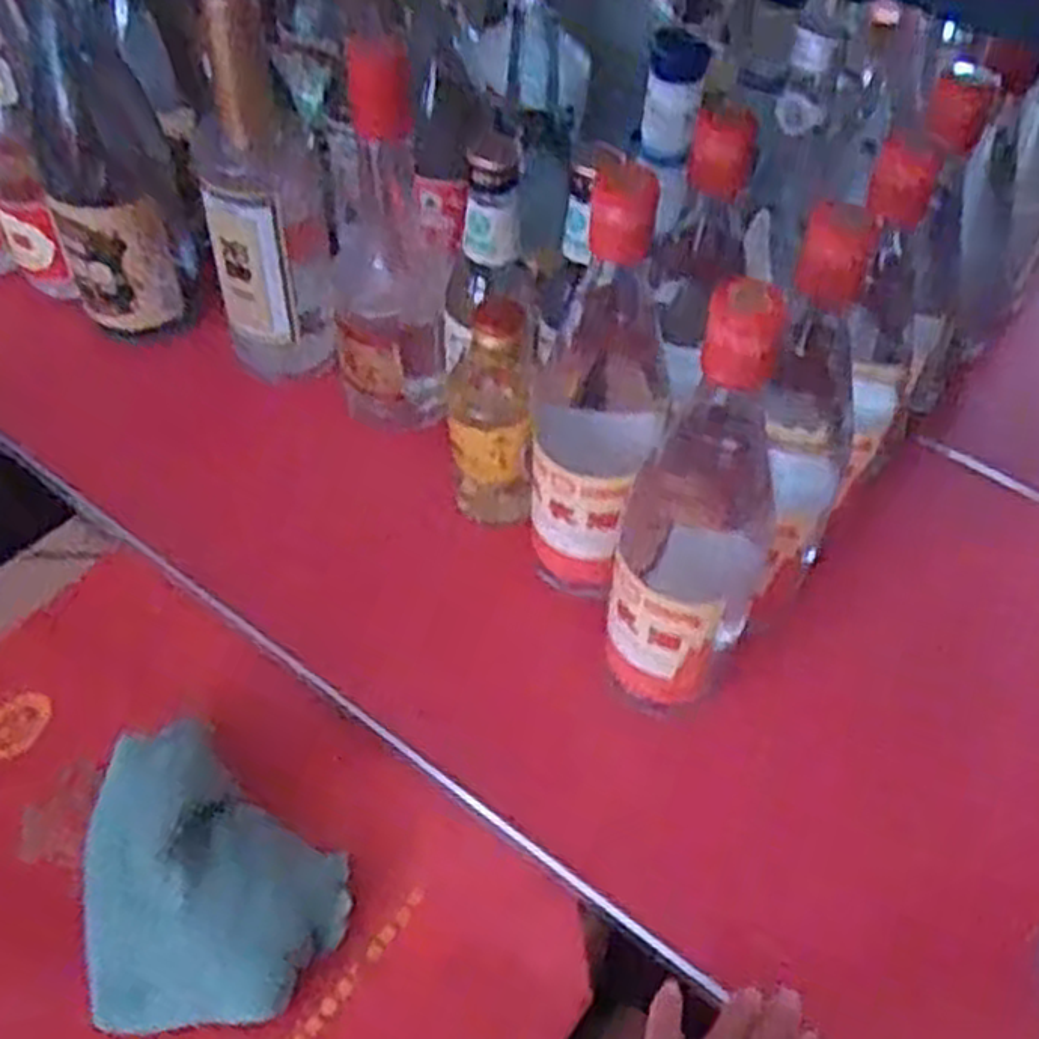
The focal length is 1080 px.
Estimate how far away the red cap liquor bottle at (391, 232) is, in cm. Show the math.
Edge pixels: (394, 37), (386, 424)
Real size ≈ 23.4 cm
Size in pixels = √((394 - 386)² + (424 - 37)²) = 387 px
Distance from the camera = focal length · real size / size in pixels = 1080 · 23.4 / 387 = 65.3 cm
